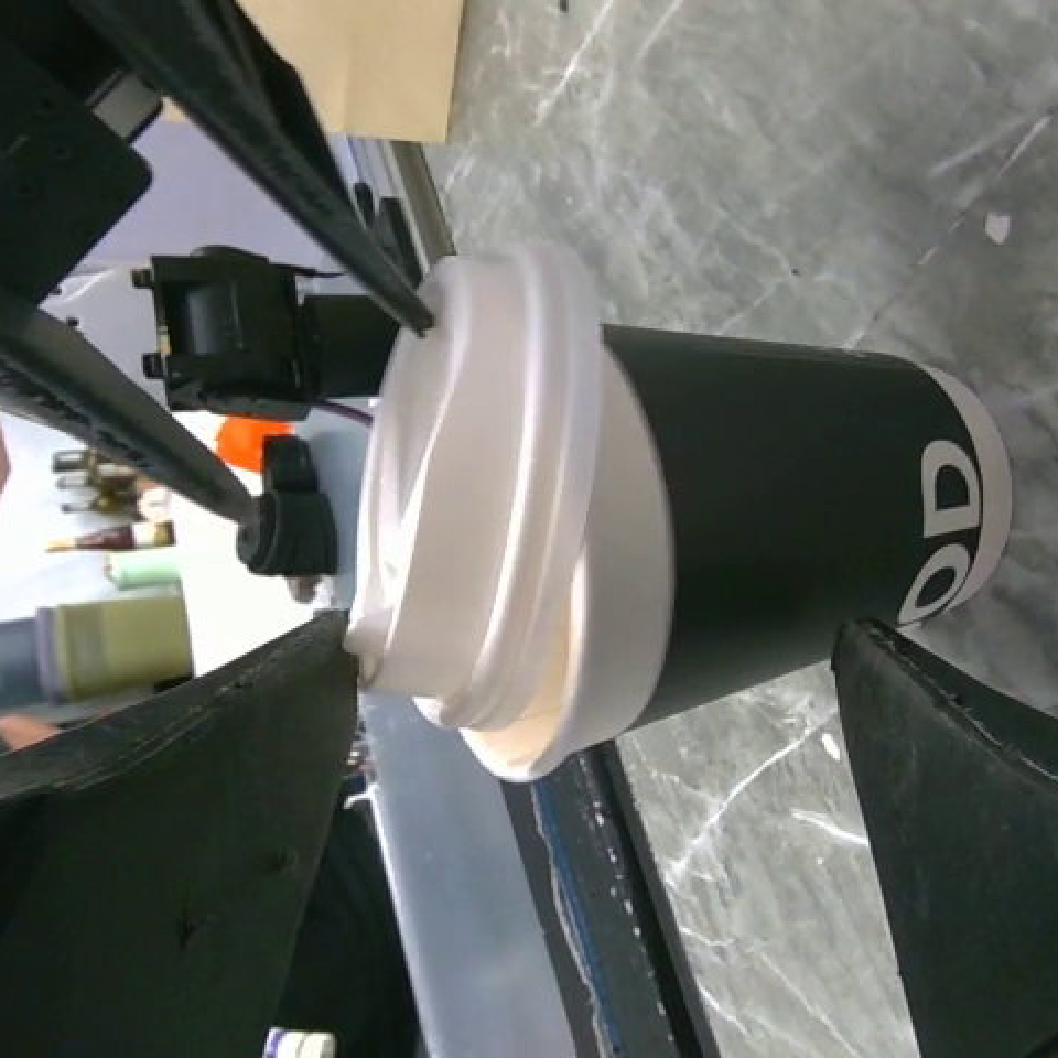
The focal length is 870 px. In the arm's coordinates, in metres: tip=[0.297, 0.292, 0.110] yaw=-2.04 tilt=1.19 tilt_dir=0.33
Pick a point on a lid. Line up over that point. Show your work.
Lid: pixel (477, 479)
Spot straight below the gripper: (597, 631)
Offset right in the image: about 0.011 m (measured parallel to the ground, though from here the point appears left of the landing spot)
Offset up in the image: about 0.028 m
Image right, in the arm's axes = (cos(yaw), sin(yaw)) = (cos(-2.04), sin(-2.04)) = (-0.452, -0.892)
Image up, in the arm's axes = (-sin(yaw), cos(yaw)) = (0.892, -0.452)
Move = offset right * image right + offset up * image up = 0.011 * (-0.452, -0.892) + 0.028 * (0.892, -0.452) = (0.020, -0.022) m
Goal = tip + move = (0.297, 0.292) + (0.020, -0.022) = (0.317, 0.270) m
Length of the move = sqrt(0.020^2 + (-0.022)^2) = 0.030 m
Lined up already (within 0.02 m)? 0.030 >= 0.02, so no
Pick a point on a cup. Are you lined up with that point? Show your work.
Cup: pixel (624, 527)
Spot straight below the gripper: (597, 631)
Offset right in the image: about 0.021 m
Offset up in the image: about 0.021 m
Image right, in the arm's axes = (cos(yaw), sin(yaw)) = (cos(-2.04), sin(-2.04)) = (-0.452, -0.892)
Image up, in the arm's axes = (-sin(yaw), cos(yaw)) = (0.892, -0.452)
Move = offset right * image right + offset up * image up = 0.021 * (-0.452, -0.892) + 0.021 * (0.892, -0.452) = (0.009, -0.028) m
Goal = tip + move = (0.297, 0.292) + (0.009, -0.028) = (0.306, 0.264) m
Length of the move = sqrt(0.009^2 + (-0.028)^2) = 0.029 m
Lined up (within 0.02 m)? 0.029 >= 0.02, so no
